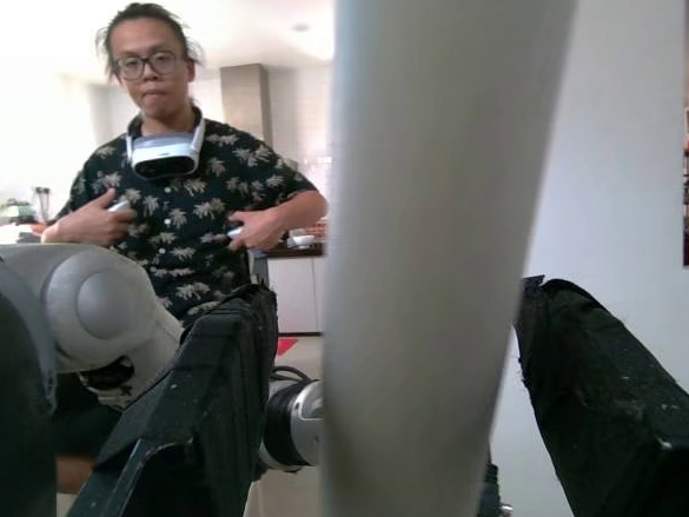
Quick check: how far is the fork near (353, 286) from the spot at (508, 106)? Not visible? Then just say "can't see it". can't see it
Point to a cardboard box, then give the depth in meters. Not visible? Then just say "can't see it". can't see it
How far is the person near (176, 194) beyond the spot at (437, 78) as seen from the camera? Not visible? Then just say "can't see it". Approx. 0.94 meters
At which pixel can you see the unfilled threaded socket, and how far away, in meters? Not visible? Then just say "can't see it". can't see it
